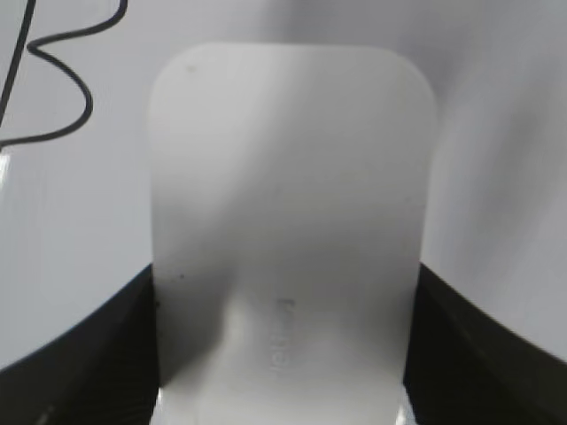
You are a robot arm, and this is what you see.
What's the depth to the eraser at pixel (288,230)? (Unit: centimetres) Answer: ~9.6 centimetres.
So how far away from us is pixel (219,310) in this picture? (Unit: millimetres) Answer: ~99 millimetres.
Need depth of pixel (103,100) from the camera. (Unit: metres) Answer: ~0.212 metres.
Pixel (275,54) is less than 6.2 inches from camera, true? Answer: Yes.
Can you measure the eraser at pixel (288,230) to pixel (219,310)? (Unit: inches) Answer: ~1.0 inches.
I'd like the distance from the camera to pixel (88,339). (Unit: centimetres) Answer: ~7.9 centimetres.
